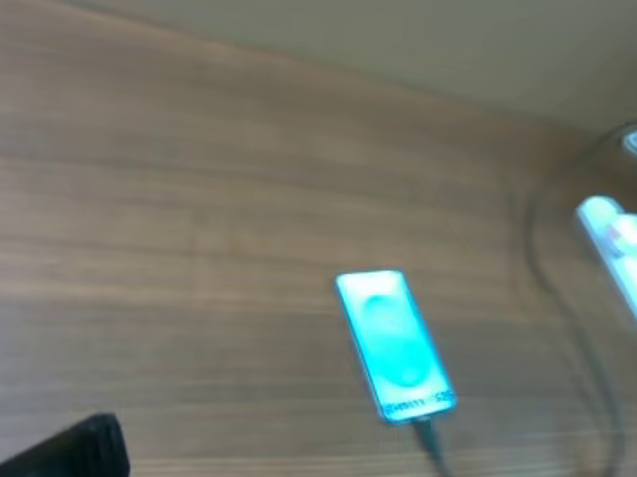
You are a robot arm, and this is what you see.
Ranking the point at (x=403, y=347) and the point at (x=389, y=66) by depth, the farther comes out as the point at (x=389, y=66).
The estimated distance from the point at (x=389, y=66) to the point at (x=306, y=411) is 50.5 cm.
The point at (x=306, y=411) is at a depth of 43.4 cm.
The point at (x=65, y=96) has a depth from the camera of 56.9 cm.
